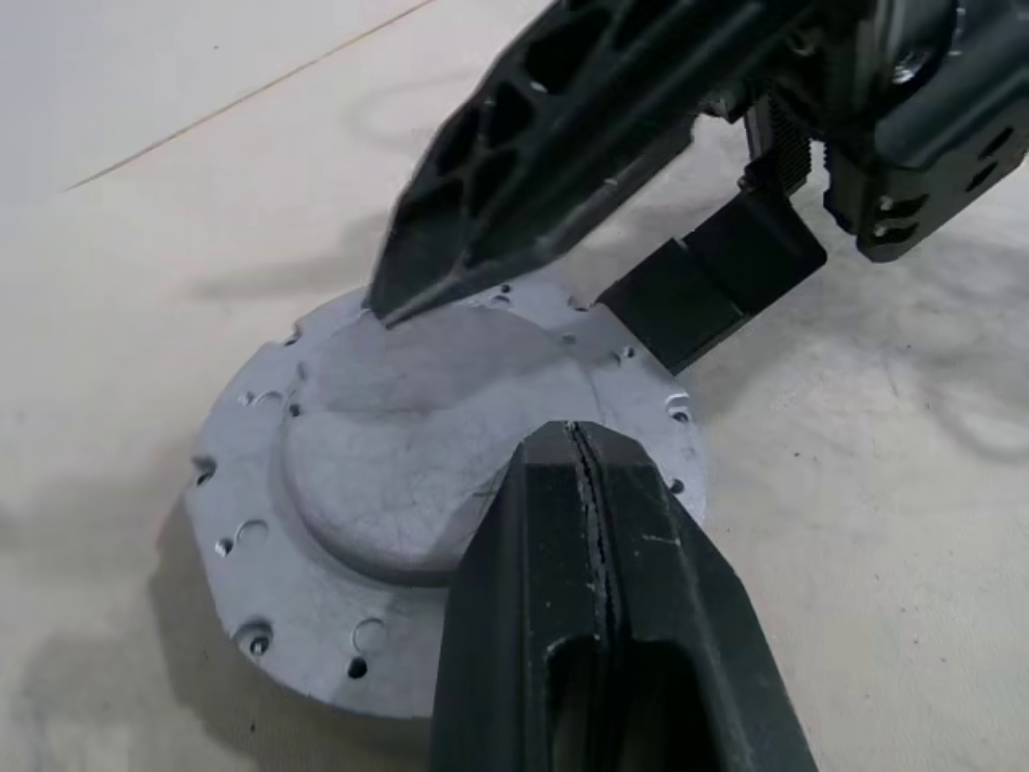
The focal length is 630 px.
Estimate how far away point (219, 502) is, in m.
0.10
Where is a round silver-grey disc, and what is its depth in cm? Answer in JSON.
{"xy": [359, 443], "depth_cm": 10.4}
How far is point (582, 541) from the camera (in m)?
0.07
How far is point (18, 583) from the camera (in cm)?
12.2
